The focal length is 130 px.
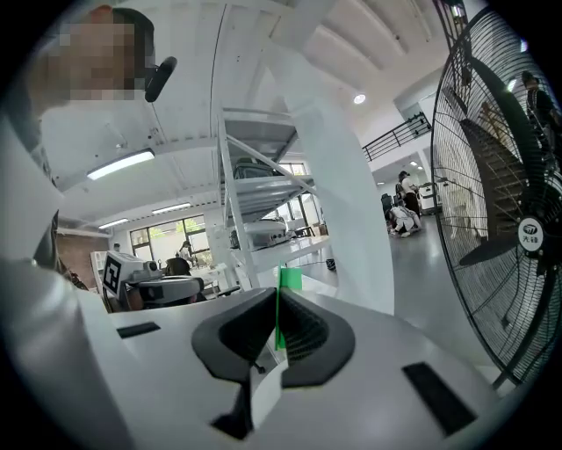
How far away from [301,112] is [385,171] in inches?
246.59

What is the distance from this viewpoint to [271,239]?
1.142 meters

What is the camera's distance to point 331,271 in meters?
2.110

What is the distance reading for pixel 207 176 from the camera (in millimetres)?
3148

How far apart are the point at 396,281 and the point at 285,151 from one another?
6.124ft

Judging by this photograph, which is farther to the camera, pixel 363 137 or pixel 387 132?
pixel 363 137

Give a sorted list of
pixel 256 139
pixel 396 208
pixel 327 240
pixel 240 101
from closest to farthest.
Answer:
pixel 327 240, pixel 256 139, pixel 240 101, pixel 396 208

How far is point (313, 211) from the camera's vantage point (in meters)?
5.806

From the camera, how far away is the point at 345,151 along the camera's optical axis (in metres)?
0.551

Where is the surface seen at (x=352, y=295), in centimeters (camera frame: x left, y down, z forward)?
(-37.7, 39.7, 60.9)

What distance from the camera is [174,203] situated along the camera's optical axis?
11.906 feet

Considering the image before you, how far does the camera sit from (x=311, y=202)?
588.5 cm

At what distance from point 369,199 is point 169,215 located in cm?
598.2

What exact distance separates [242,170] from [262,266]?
0.591m

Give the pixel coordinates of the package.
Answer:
(288, 279)

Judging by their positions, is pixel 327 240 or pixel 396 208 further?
pixel 396 208

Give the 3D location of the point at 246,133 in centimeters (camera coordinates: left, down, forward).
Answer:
(25.2, -62.0, 80.6)

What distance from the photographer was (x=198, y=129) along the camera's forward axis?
1.569m
